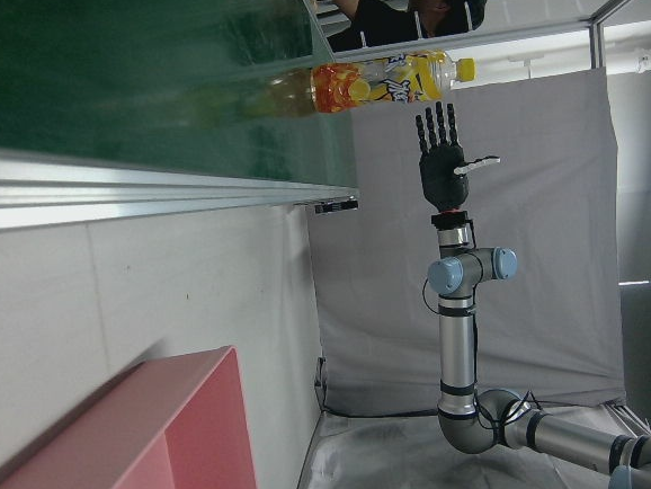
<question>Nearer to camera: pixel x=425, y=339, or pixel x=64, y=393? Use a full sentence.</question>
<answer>When pixel x=425, y=339 and pixel x=64, y=393 are compared by distance to the camera, the closer is pixel x=64, y=393.</answer>
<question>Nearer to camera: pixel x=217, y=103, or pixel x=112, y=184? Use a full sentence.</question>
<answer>When pixel x=217, y=103 and pixel x=112, y=184 are compared by distance to the camera, the closer is pixel x=112, y=184.</answer>
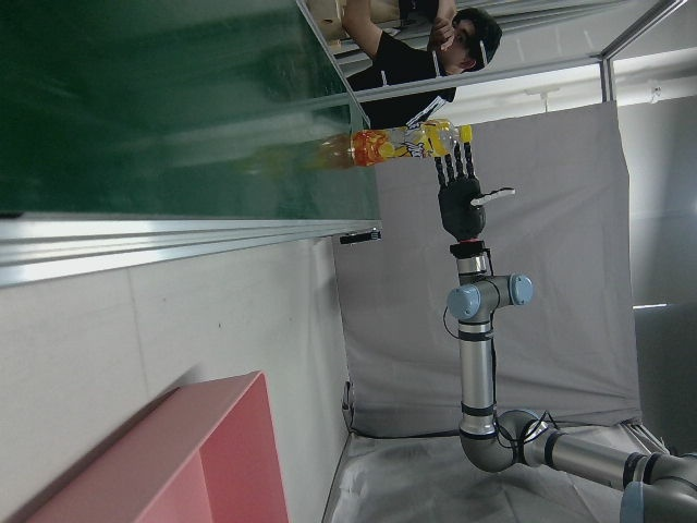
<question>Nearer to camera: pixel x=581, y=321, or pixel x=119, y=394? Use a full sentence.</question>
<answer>When pixel x=581, y=321 and pixel x=119, y=394 are compared by distance to the camera, the closer is pixel x=119, y=394.</answer>
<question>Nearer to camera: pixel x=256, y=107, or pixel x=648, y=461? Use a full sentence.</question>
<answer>When pixel x=256, y=107 and pixel x=648, y=461 are compared by distance to the camera, the closer is pixel x=256, y=107.</answer>
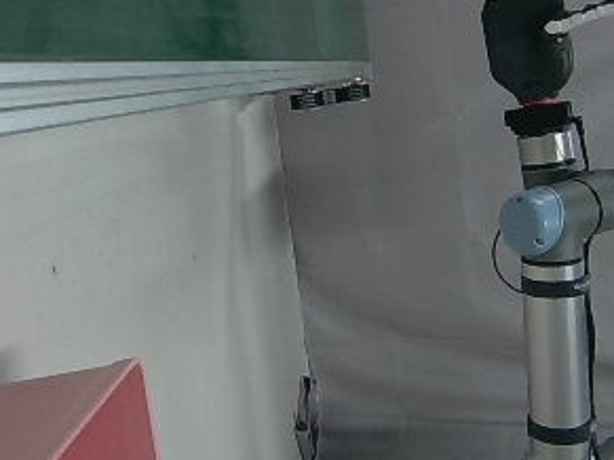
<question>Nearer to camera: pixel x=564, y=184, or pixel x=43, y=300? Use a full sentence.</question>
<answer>When pixel x=564, y=184 and pixel x=43, y=300 are compared by distance to the camera, the closer is pixel x=43, y=300.</answer>
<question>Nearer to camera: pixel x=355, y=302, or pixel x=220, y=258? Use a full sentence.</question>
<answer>When pixel x=355, y=302 and pixel x=220, y=258 are compared by distance to the camera, the closer is pixel x=220, y=258.</answer>
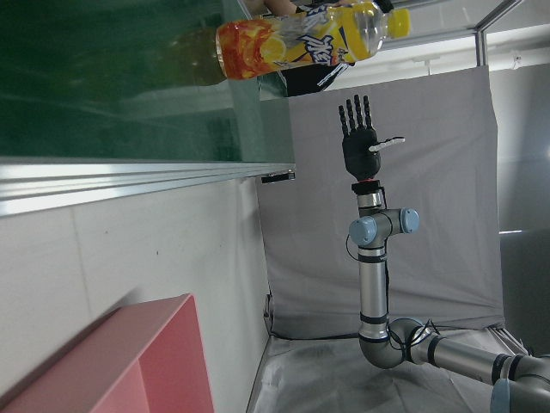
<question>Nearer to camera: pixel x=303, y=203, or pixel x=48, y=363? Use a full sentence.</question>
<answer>When pixel x=303, y=203 and pixel x=48, y=363 are compared by distance to the camera, the closer is pixel x=48, y=363.</answer>
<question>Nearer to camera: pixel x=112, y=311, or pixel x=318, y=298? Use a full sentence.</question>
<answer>When pixel x=112, y=311 and pixel x=318, y=298 are compared by distance to the camera, the closer is pixel x=112, y=311.</answer>
